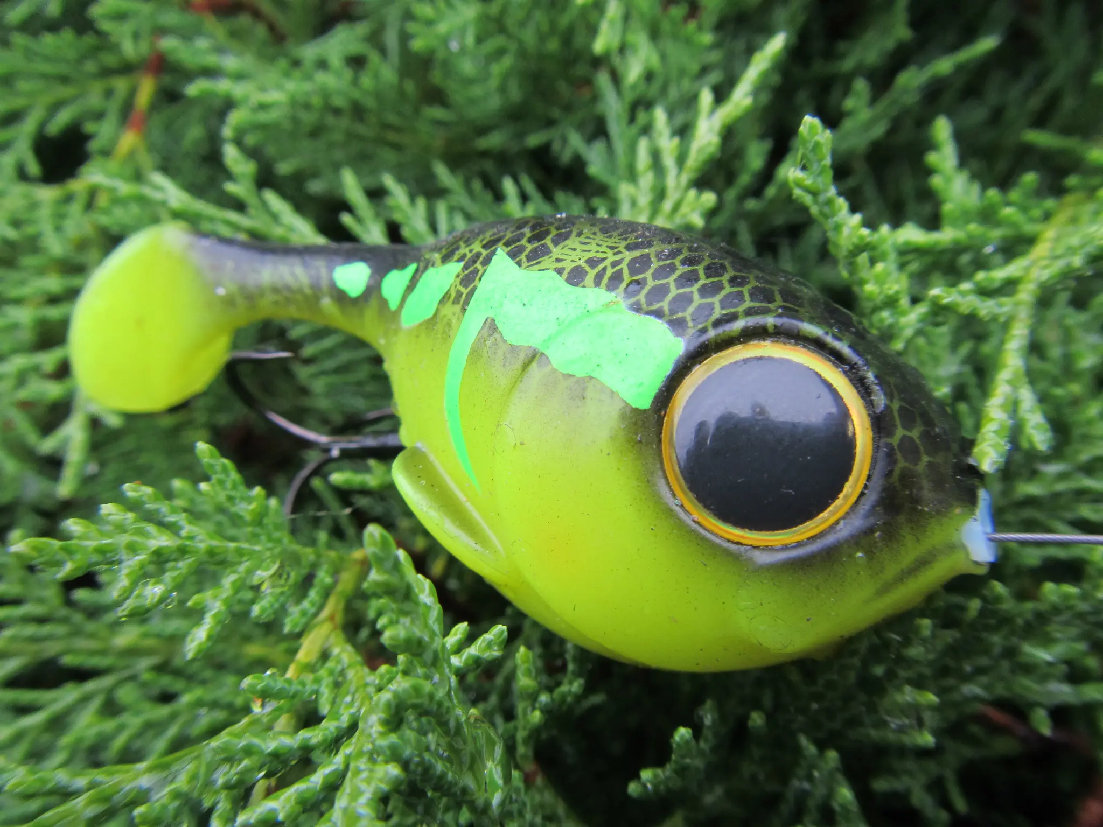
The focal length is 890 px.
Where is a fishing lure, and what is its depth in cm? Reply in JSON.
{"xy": [599, 421], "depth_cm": 7.0}
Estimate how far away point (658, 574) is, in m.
0.07
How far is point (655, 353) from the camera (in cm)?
7.0
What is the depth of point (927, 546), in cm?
7.0
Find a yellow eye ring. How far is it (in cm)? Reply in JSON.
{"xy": [794, 446], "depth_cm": 6.6}
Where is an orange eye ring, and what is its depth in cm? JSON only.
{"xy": [856, 428], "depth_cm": 6.7}
